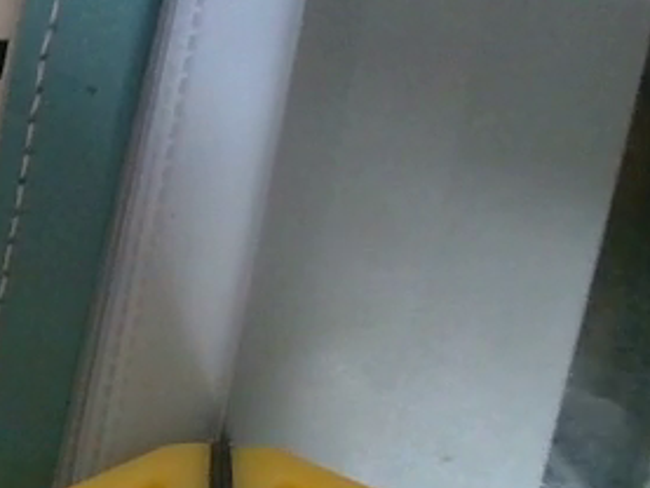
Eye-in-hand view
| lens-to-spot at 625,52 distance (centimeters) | 10 |
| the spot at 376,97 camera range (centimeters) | 9 |
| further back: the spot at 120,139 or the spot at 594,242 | spot at 594,242 |
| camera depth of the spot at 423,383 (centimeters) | 10 |
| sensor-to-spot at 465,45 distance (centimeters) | 9 |
